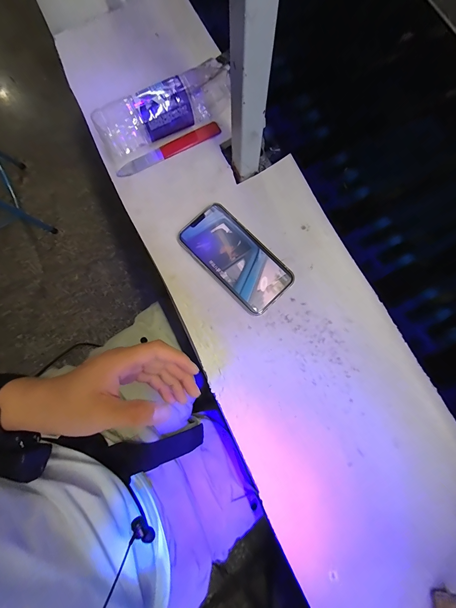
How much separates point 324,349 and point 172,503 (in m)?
0.314

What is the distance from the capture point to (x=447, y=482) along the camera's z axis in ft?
1.063

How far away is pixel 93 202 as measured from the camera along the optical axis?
1240mm

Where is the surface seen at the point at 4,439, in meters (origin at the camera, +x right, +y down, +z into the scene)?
(-0.209, 0.127, 0.258)

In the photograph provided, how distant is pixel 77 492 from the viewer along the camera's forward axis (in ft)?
0.969

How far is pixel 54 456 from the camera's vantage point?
0.320 metres

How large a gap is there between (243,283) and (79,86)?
447 mm

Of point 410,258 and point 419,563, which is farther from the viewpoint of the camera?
point 410,258

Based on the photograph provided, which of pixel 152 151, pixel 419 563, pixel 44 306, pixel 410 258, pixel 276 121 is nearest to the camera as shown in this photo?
pixel 419 563

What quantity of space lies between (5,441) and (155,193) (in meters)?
0.345

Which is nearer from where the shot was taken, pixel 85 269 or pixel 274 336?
pixel 274 336

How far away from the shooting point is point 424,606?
300 millimetres

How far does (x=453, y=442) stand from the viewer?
33.5cm

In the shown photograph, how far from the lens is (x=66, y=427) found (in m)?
0.246

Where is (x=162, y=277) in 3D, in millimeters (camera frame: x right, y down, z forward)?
(-92, -37, 386)

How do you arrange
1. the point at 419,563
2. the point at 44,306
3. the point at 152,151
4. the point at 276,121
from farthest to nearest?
the point at 44,306 > the point at 276,121 > the point at 152,151 > the point at 419,563

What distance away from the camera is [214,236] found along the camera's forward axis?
387 millimetres

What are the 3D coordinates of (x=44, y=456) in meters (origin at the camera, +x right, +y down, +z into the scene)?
(-0.185, 0.154, 0.277)

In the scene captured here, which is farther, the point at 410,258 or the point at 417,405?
the point at 410,258

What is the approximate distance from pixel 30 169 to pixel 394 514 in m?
1.708

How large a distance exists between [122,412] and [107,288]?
1006 mm

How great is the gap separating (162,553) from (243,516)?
0.433ft

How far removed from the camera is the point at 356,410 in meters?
0.348
